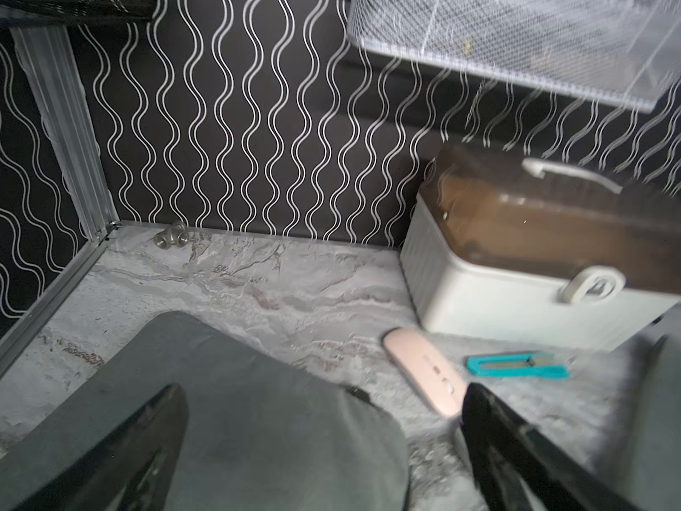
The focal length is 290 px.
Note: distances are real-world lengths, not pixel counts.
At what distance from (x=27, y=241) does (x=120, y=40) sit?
0.271m

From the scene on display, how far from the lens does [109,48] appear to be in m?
0.363

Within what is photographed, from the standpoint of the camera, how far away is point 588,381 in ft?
1.392

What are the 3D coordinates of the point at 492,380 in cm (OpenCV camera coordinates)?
(19.9, 15.4, 39.1)

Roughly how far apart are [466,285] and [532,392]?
0.522 feet

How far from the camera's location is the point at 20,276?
1.069 feet

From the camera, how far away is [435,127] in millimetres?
480

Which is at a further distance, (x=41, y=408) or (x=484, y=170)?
(x=484, y=170)

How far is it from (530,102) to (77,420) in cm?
69.0

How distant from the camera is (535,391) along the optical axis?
393 mm

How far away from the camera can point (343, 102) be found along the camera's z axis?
44.3cm

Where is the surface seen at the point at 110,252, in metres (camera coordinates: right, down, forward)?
(-0.356, -0.005, 0.424)

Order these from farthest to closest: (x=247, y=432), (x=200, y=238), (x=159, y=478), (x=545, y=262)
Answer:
(x=200, y=238)
(x=545, y=262)
(x=247, y=432)
(x=159, y=478)

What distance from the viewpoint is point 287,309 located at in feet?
1.347

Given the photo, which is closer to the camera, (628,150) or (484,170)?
(484,170)

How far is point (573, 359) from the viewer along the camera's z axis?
1.481 feet

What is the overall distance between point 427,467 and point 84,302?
449mm
